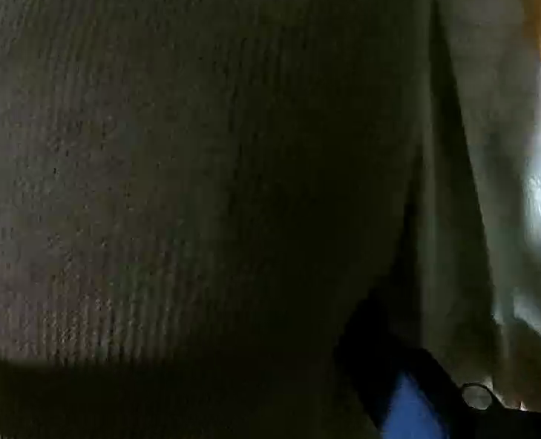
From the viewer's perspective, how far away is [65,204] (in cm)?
7.6

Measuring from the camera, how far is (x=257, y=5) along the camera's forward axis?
0.251 ft

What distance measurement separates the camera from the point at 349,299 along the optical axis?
10.4 cm

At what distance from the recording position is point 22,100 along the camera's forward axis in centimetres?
7.4

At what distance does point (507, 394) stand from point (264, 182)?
9.9 centimetres

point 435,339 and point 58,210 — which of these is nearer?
point 58,210

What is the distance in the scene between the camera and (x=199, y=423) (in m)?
0.084

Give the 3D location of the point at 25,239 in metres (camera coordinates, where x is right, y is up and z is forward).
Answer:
(-0.045, -0.004, 0.076)

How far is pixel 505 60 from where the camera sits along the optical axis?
0.101 metres

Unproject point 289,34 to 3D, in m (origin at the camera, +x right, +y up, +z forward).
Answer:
(0.005, 0.033, 0.079)

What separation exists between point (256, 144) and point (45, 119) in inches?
1.53

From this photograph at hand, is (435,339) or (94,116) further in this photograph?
(435,339)

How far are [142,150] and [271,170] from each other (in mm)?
23

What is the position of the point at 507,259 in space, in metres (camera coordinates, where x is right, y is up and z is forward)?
(0.065, -0.012, 0.111)

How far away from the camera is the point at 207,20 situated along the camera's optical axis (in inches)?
2.96

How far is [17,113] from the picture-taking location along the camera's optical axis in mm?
74

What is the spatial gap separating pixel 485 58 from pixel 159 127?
0.086 metres

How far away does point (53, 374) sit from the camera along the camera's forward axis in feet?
0.253

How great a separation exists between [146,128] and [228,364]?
47 millimetres

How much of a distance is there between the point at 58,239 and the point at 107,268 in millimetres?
11
